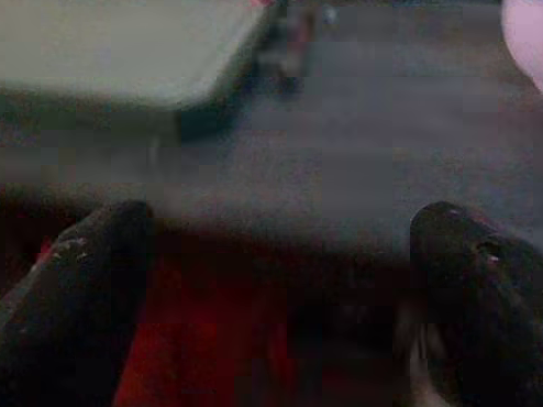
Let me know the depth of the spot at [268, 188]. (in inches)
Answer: Depth: 8.2 inches.
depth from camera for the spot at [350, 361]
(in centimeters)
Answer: Looks like 85.9 centimeters.
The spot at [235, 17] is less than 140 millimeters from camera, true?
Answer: no
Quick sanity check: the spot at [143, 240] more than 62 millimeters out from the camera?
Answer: yes
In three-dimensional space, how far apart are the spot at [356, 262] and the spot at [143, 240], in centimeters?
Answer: It's about 12.2 centimeters.
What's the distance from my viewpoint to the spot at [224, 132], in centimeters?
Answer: Roughly 24.3 centimeters.
